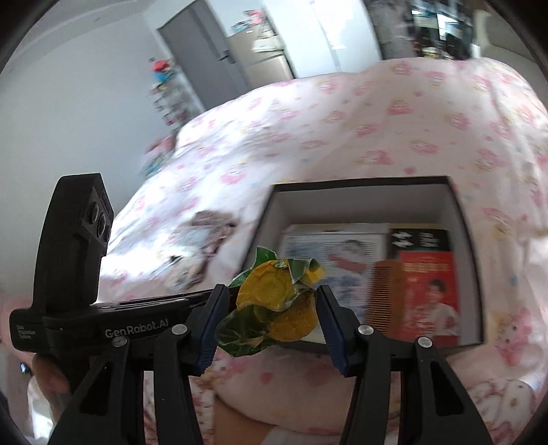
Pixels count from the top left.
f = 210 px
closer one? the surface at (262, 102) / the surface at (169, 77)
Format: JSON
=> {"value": "surface at (262, 102)"}
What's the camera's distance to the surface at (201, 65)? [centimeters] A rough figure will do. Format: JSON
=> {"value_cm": 198}
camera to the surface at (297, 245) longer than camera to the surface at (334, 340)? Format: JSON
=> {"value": true}
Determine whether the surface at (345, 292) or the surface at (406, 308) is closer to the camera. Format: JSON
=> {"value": "surface at (406, 308)"}
